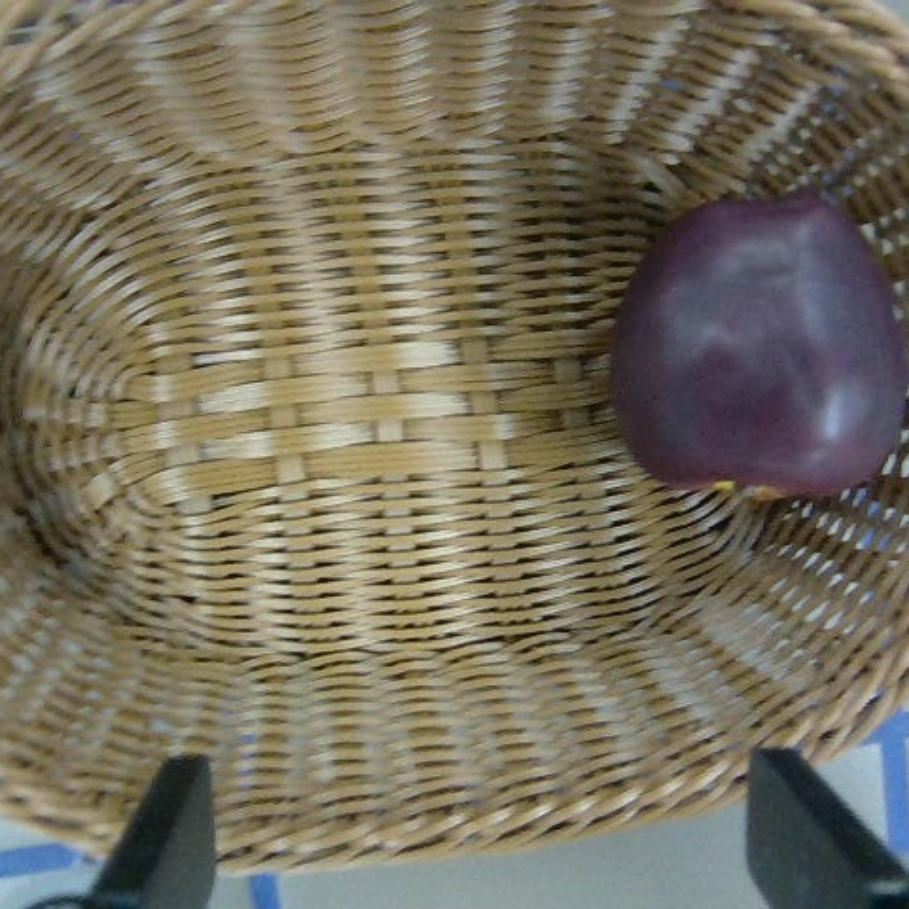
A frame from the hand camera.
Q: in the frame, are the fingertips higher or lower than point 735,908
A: The fingertips are higher in the frame.
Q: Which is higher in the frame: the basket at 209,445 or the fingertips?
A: In the frame, the basket at 209,445 appears higher than the fingertips.
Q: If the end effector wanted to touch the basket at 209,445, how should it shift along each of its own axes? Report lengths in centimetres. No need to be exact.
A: Move the gripper 8 centimetres left, 5 centimetres up and 13 centimetres forward.
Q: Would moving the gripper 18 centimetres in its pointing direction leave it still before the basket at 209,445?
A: No.
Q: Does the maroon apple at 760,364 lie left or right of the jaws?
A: Right, judging by the image.
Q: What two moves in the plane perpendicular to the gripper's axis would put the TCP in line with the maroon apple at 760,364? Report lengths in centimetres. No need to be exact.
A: It's 8 centimetres right and 8 centimetres up.
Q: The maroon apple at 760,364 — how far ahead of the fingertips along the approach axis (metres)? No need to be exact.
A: Close to 0.08 metres.
